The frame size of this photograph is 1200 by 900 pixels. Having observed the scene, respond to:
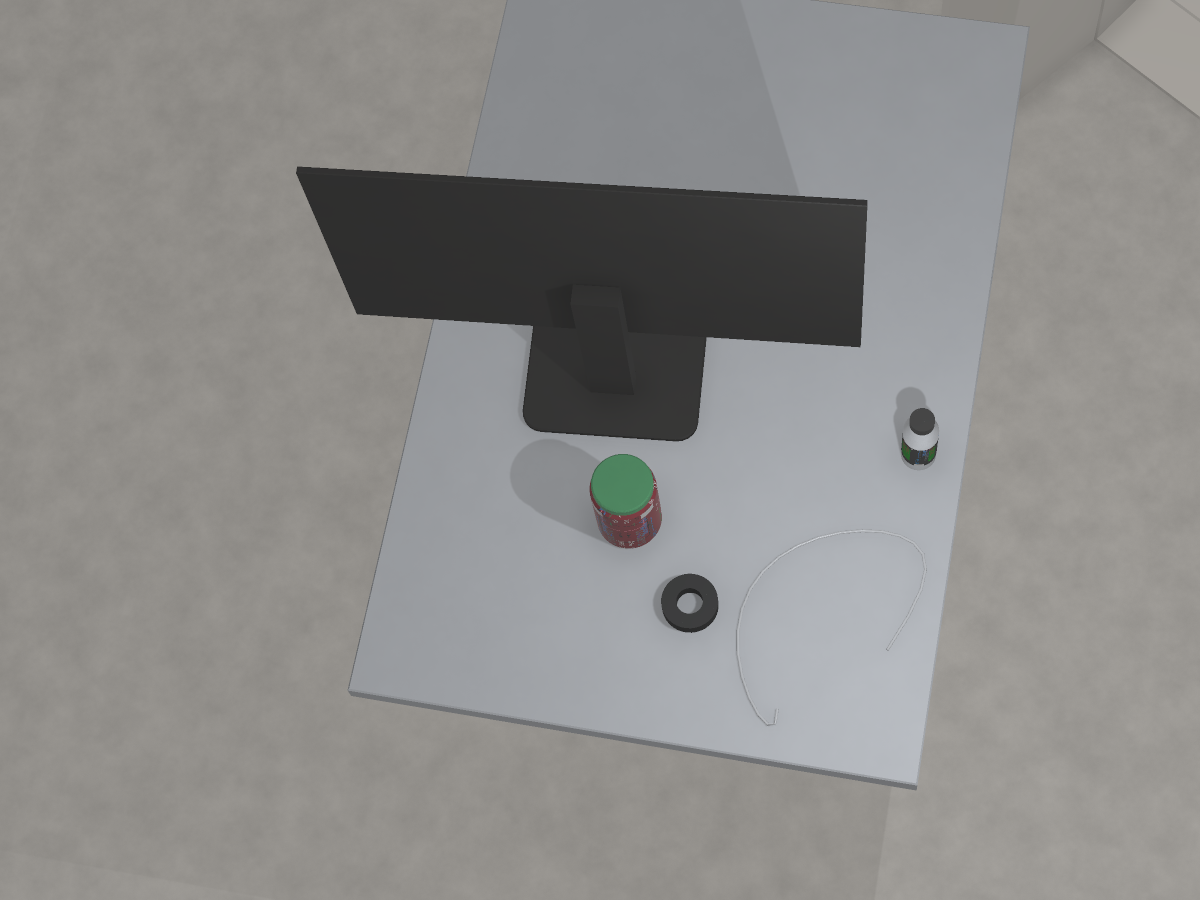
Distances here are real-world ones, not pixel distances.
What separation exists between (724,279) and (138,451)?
152.9 cm

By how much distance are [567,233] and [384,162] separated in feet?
4.93

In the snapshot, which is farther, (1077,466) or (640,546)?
(1077,466)

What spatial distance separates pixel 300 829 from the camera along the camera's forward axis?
374.8 cm

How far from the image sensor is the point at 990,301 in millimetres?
3962

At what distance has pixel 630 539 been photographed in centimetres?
295.7

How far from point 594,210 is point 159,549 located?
5.021 ft

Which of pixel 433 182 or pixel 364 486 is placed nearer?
pixel 433 182

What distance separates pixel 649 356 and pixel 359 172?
1.917 feet

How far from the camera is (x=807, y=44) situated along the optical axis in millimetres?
3221

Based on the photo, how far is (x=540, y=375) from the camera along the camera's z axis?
3.08m

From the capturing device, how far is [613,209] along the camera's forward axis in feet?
8.61

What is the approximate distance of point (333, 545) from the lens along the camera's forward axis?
390.6 centimetres

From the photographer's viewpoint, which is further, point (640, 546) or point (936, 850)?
point (936, 850)

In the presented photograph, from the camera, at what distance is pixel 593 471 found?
303.5cm

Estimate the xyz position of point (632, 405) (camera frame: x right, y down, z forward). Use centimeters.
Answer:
(4.0, -5.5, 305.0)

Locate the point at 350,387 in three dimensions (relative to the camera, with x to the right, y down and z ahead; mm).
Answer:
(-407, -102, 4000)

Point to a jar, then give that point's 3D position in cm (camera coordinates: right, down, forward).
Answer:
[625, 501], at (3.0, 6.0, 287.6)
